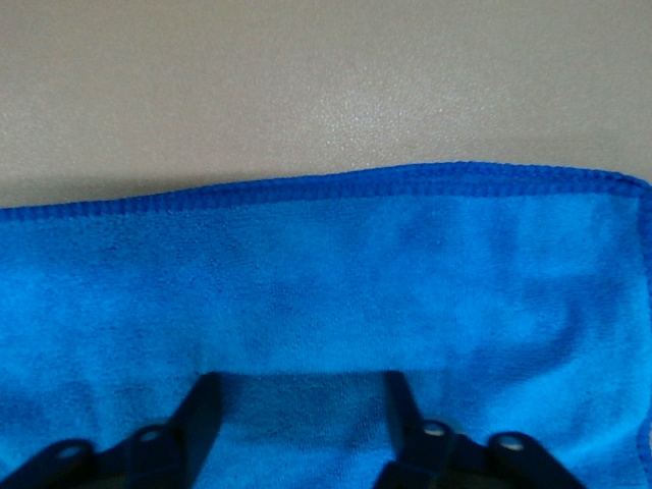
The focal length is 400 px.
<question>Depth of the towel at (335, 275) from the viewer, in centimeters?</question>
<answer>~13.9 cm.</answer>
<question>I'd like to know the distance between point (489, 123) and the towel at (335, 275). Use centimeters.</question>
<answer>~7.5 cm.</answer>
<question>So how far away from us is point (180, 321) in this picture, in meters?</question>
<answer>~0.141 m.</answer>
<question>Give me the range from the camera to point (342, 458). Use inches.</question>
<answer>~5.9 in.</answer>
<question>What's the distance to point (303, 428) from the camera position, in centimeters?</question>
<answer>~14.8 cm.</answer>
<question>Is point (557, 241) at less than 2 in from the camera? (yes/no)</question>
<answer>No.</answer>
